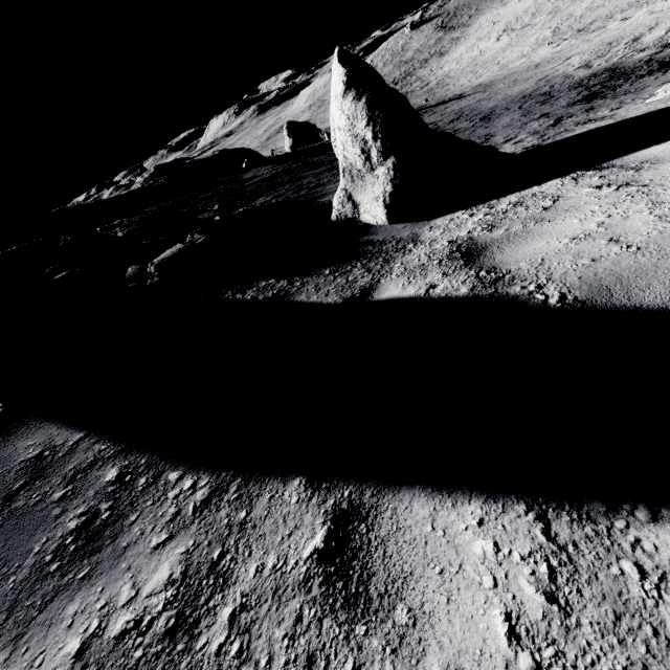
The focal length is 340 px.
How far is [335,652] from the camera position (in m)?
1.01

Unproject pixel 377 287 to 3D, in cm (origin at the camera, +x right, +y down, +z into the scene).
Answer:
(43, -48, 339)

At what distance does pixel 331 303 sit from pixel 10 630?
2.86 metres

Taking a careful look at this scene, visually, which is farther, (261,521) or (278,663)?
(261,521)

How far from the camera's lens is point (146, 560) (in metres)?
1.52

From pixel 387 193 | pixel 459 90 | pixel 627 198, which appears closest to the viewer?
pixel 627 198

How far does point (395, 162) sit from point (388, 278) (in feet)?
8.19

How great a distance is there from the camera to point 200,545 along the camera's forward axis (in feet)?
4.97

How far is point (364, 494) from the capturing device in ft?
4.63

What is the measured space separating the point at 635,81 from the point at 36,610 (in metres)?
18.6

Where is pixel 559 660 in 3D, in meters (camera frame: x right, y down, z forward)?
(0.56, 0.81, 0.83)

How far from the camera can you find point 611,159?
394 centimetres

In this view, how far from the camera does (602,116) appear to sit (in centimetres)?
784

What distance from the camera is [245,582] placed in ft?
4.26

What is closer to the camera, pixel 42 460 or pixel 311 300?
pixel 42 460

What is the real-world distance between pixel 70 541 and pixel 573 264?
333 centimetres

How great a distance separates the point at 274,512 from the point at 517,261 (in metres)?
2.44

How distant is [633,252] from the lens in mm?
2066

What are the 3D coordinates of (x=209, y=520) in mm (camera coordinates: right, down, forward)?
(-603, 895, 1614)

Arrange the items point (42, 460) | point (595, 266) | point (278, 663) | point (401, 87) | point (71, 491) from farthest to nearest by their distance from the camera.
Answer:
1. point (401, 87)
2. point (42, 460)
3. point (595, 266)
4. point (71, 491)
5. point (278, 663)

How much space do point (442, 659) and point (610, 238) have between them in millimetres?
2648

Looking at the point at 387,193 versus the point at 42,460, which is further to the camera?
the point at 387,193

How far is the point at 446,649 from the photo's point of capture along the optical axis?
927 millimetres
